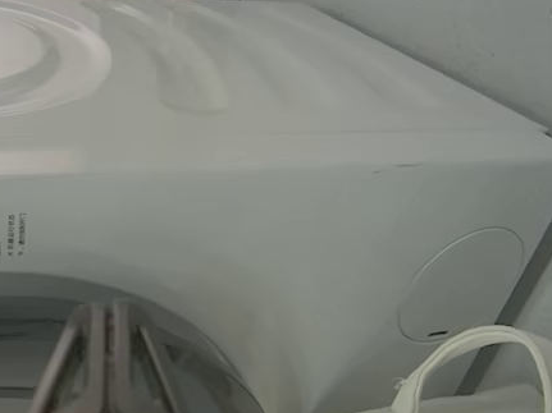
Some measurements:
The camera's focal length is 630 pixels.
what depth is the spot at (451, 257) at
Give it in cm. about 52.7 centimeters
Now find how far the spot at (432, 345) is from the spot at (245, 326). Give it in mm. about 187 millimeters
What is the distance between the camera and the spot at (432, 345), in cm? about 57.8 centimeters
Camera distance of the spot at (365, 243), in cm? about 47.9 centimeters
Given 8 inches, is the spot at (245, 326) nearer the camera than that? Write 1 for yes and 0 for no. 0
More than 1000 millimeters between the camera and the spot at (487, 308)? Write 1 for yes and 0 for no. 0
